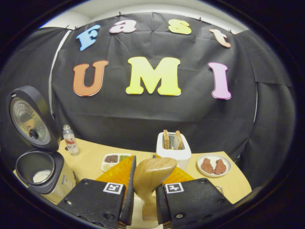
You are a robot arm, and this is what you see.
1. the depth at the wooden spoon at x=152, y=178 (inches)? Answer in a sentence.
In camera coordinates, the wooden spoon at x=152, y=178 has a depth of 2.5 in.
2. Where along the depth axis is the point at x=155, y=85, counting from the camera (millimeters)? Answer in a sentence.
The point at x=155, y=85 lies at roughly 628 mm from the camera.
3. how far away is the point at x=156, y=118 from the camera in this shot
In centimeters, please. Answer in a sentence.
Measured from the camera, the point at x=156, y=118 is 64.0 cm away.
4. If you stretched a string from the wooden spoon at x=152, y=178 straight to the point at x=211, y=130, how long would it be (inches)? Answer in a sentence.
The distance separating the wooden spoon at x=152, y=178 and the point at x=211, y=130 is roughly 28.4 in.
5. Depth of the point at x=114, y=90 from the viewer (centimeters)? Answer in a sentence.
The distance between the lens and the point at x=114, y=90 is 61.7 cm.
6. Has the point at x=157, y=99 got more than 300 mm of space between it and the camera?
yes
